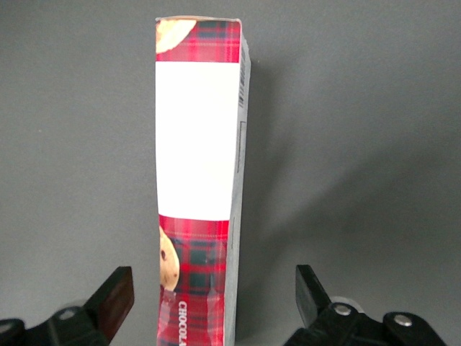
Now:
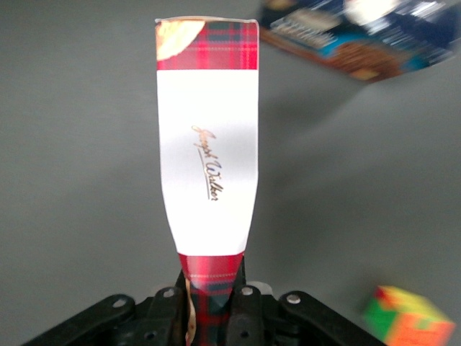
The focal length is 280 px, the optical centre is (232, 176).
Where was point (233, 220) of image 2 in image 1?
moved
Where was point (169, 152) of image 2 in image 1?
moved
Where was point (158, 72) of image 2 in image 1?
moved
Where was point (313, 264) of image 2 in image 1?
out of view
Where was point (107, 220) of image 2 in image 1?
hidden
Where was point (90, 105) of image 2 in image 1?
[123, 40]
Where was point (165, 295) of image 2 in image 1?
on the gripper
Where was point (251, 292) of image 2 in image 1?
on the gripper
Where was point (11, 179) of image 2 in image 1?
[58, 186]
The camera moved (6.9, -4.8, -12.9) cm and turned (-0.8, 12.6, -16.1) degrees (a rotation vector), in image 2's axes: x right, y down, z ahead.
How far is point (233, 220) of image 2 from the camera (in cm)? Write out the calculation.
In image 1: it moved, so can't triangulate
Depth by eye ≈ 12.2 cm
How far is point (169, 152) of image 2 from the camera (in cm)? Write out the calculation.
In image 1: it moved, so can't triangulate
Depth by eye ≈ 11.5 cm
